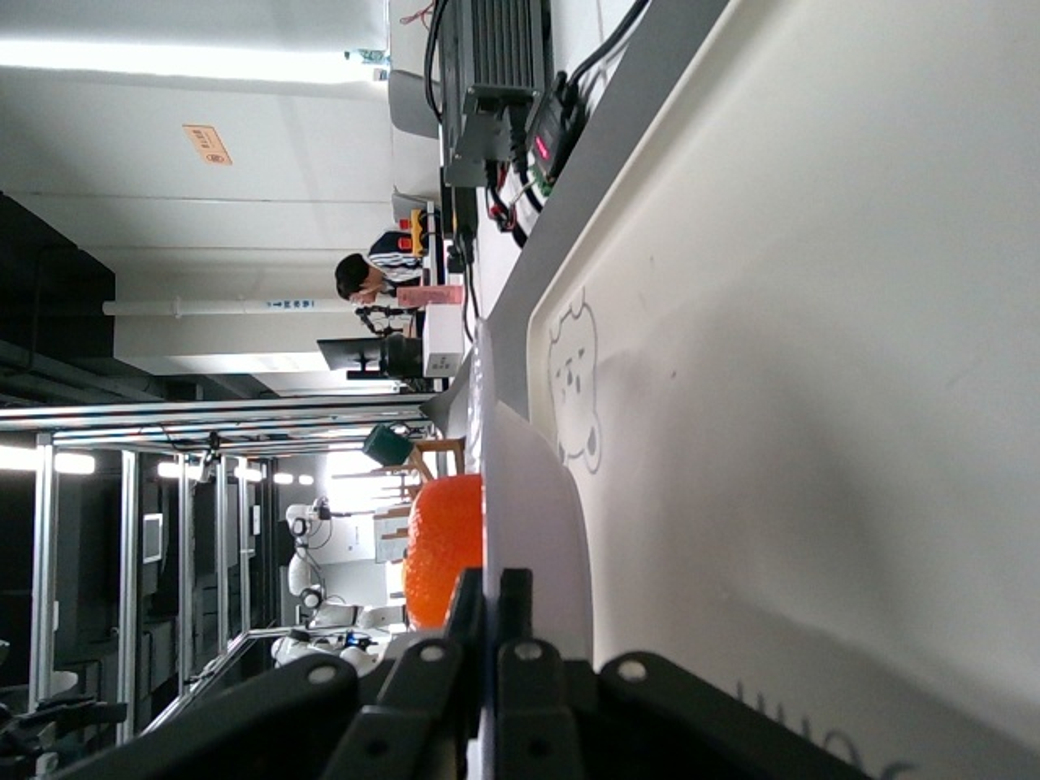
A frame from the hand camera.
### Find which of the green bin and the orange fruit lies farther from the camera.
The green bin

